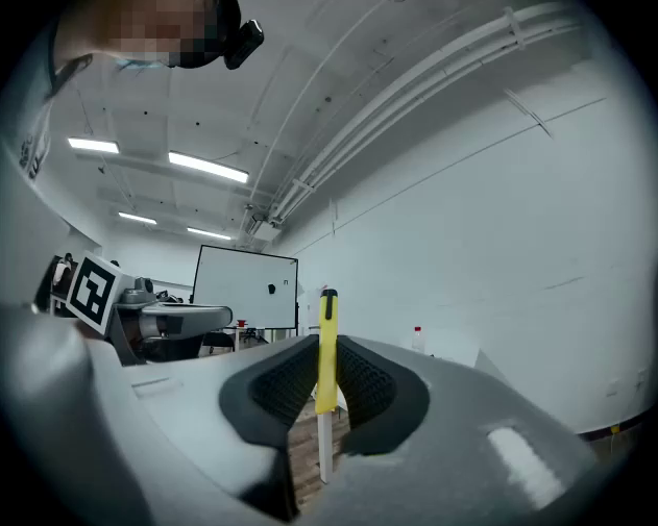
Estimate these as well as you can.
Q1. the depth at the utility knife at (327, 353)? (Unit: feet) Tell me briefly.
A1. Estimated at 0.3 feet.

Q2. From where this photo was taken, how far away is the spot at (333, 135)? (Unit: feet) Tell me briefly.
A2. It's about 6.3 feet away.

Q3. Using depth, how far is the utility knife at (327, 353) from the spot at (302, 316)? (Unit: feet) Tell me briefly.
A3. It's about 6.4 feet.

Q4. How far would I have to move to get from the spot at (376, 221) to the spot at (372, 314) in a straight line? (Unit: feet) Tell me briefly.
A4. Close to 3.1 feet.

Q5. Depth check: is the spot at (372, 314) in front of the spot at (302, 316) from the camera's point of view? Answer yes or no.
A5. Yes

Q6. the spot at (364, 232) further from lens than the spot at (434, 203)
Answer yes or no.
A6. Yes

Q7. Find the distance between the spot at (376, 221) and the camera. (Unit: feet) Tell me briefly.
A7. Roughly 5.1 feet from the viewpoint.

